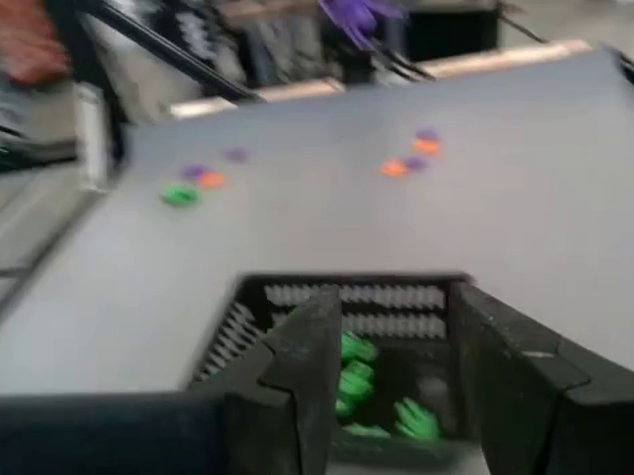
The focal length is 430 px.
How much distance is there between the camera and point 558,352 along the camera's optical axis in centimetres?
6.6

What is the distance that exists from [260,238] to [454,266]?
0.619ft

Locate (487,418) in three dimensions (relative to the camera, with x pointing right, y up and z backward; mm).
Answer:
(33, -35, -80)

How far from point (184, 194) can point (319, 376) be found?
0.477m

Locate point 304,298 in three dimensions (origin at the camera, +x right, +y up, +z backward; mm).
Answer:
(-7, -41, -295)

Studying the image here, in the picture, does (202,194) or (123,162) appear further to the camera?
(123,162)

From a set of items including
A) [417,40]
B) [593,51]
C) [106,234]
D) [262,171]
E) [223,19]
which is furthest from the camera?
[417,40]

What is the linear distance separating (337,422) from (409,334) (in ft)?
0.245

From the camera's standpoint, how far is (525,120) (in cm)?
51.9

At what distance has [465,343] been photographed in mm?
90

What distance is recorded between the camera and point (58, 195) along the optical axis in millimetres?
605

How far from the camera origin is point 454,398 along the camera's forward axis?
0.254 metres

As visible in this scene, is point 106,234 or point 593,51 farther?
point 593,51

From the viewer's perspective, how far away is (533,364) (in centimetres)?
6.3

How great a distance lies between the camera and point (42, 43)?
12.562 feet

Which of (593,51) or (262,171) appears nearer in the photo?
(262,171)

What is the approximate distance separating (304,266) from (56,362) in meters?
0.206

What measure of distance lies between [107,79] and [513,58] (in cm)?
60.5

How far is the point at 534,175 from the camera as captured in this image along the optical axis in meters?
0.422

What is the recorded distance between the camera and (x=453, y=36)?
226.3cm

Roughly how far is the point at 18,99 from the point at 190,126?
13.208 ft

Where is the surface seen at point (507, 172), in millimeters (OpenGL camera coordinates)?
(199, 67, -436)

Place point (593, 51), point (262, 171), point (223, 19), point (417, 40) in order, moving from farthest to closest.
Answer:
point (417, 40) > point (223, 19) > point (593, 51) > point (262, 171)
